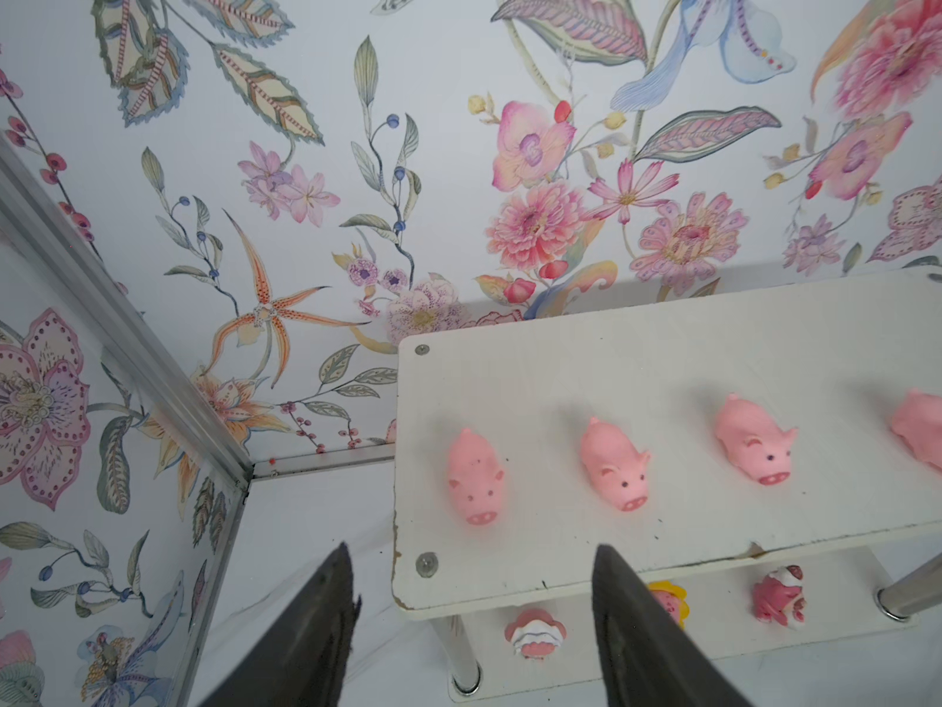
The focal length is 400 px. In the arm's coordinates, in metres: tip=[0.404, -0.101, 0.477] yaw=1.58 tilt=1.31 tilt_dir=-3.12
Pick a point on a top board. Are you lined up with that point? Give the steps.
Top board: pixel (711, 343)
Spot straight below the gripper: (487, 681)
Offset right in the image: about 0.182 m
Offset up in the image: about 0.196 m
Image right, in the arm's axes = (cos(yaw), sin(yaw)) = (cos(1.58), sin(1.58)) = (-0.009, 1.000)
Image up, in the arm's axes = (-sin(yaw), cos(yaw)) = (-1.000, -0.009)
Move = offset right * image right + offset up * image up = 0.182 * (-0.009, 1.000) + 0.196 * (-1.000, -0.009) = (-0.198, 0.180) m
Goal = tip + move = (0.404, -0.101) + (-0.198, 0.180) = (0.206, 0.079) m
Length of the move = sqrt((-0.198)^2 + 0.180^2) = 0.268 m
Lined up (within 0.02 m)? 0.268 >= 0.02, so no
